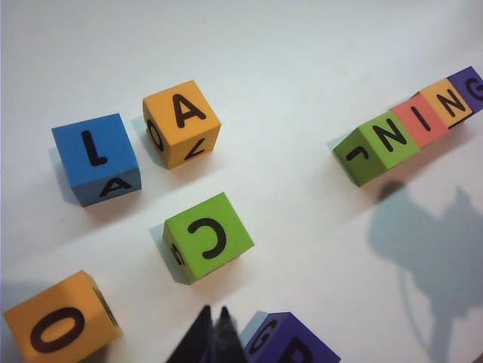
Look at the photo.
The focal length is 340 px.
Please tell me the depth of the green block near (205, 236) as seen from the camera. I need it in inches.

around 10.2 inches

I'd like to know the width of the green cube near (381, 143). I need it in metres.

around 0.049 metres

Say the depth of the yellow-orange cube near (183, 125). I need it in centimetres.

around 28.8 centimetres

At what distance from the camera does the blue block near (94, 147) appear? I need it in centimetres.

around 26.2 centimetres

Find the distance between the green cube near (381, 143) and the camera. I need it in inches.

around 13.2 inches

